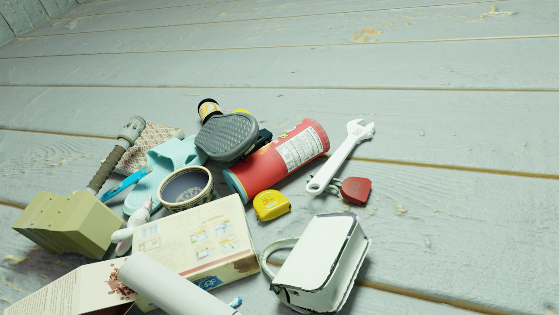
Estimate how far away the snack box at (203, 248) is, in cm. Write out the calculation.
Edges: (132, 252), (246, 213)
Actual size parallel to the image plane: about 21.0 cm
Size in pixels = sqrt((246 - 132)^2 + (252 - 213)^2) = 120 px
Focal length: about 400 px
Distance from the camera = focal length * actual size / size in pixels = 400 * 21.0 / 120 = 70.0 cm
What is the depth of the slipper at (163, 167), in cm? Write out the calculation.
Edges: (122, 207), (195, 135)
Actual size parallel to the image plane: about 23.1 cm
Size in pixels = sqrt((195 - 122)^2 + (207 - 135)^2) = 103 px
Distance from the camera = focal length * actual size / size in pixels = 400 * 23.1 / 103 = 89.7 cm
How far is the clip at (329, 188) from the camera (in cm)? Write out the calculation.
Edges: (306, 179), (340, 187)
Actual size parallel to the image plane: about 6.8 cm
Size in pixels = sqrt((340 - 306)^2 + (187 - 179)^2) = 35 px
Distance from the camera = focal length * actual size / size in pixels = 400 * 6.8 / 35 = 77.7 cm
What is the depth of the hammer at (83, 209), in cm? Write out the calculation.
Edges: (140, 117), (50, 252)
Actual size parallel to the image plane: about 34.1 cm
Size in pixels = sqrt((140 - 50)^2 + (252 - 117)^2) = 162 px
Distance from the camera = focal length * actual size / size in pixels = 400 * 34.1 / 162 = 84.2 cm
